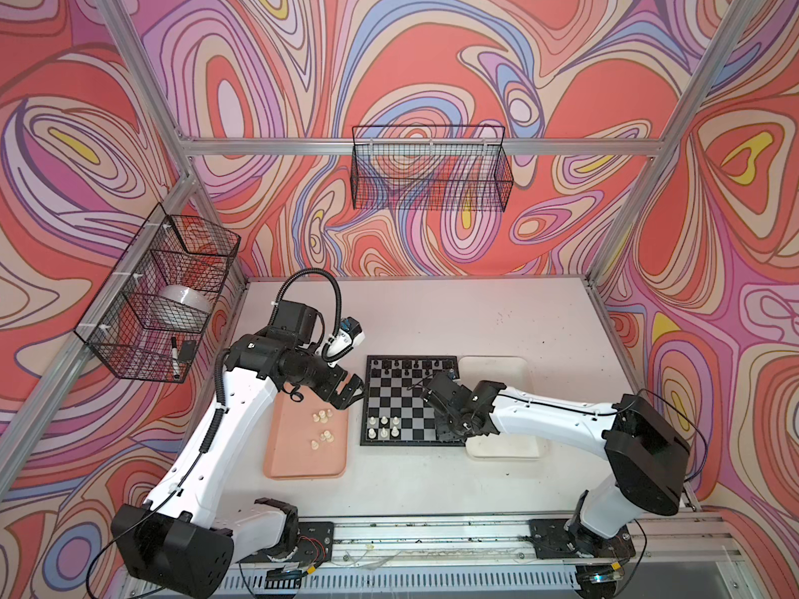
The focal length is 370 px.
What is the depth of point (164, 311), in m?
0.722
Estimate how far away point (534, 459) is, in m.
0.857
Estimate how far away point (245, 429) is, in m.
0.464
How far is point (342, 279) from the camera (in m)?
1.272
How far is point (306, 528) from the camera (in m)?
0.757
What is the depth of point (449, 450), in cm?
87.5
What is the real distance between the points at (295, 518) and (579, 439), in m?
0.508
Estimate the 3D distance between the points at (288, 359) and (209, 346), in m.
0.682
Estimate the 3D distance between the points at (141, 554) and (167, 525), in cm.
4.9
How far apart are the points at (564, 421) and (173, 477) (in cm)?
49.0
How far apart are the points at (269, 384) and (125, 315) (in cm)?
42.6
